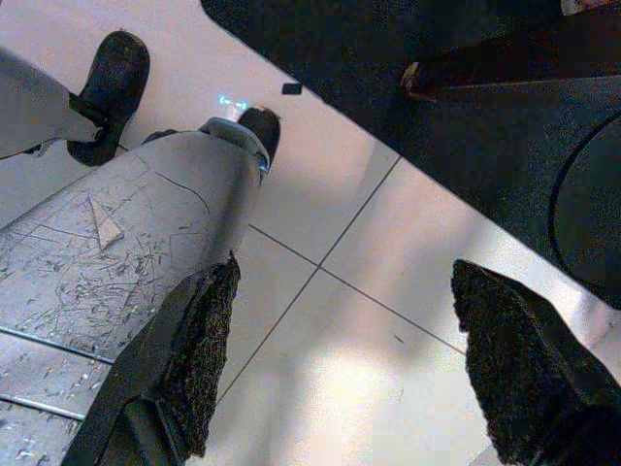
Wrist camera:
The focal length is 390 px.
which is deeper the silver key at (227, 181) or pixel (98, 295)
silver key not visible
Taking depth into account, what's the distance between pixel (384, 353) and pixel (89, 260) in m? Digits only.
0.710
